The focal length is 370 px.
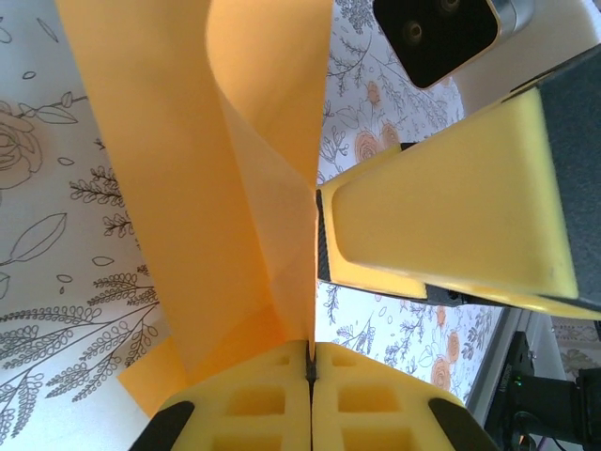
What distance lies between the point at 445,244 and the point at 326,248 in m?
0.05

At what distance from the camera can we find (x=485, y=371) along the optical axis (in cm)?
39.8

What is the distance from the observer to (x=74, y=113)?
131mm

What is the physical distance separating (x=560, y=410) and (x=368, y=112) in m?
0.37

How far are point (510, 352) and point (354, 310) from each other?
334 mm

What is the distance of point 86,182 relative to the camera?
131mm

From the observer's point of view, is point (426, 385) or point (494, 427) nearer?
point (426, 385)

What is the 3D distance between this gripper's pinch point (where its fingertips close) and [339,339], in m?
0.14

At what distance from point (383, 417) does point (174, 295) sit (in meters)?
0.10

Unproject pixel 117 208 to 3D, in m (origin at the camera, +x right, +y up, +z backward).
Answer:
(-0.070, 0.007, -0.138)

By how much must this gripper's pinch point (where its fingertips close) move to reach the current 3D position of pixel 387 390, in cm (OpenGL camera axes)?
(1.4, 0.3, 2.5)

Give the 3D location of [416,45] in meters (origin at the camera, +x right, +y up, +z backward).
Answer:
(0.044, 0.070, -0.140)

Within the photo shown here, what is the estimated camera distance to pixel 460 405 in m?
0.06

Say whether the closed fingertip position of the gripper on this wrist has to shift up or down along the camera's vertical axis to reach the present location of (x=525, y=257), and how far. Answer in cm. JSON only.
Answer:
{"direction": "up", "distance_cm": 2.9}

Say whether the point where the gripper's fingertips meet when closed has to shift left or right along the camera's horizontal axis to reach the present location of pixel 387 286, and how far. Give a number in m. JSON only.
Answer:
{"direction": "right", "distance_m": 0.027}

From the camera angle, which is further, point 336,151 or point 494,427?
point 494,427

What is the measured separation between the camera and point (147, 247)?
0.14 metres

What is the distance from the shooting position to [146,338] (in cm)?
13.9

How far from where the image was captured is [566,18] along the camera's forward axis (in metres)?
0.11

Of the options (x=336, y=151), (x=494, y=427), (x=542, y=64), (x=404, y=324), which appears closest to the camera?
(x=542, y=64)

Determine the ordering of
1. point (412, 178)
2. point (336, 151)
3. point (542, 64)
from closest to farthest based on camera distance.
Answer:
1. point (412, 178)
2. point (542, 64)
3. point (336, 151)

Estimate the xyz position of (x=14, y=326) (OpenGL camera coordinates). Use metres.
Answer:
(-0.089, -0.031, -0.111)

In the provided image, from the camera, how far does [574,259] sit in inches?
2.24

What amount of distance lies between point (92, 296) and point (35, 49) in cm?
8.7

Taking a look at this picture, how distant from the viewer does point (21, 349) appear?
0.11m

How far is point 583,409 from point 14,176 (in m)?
0.49
